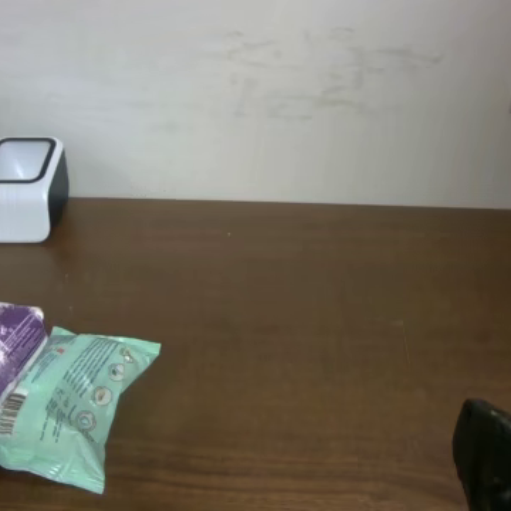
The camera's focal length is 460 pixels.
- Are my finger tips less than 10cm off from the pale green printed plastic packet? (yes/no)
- No.
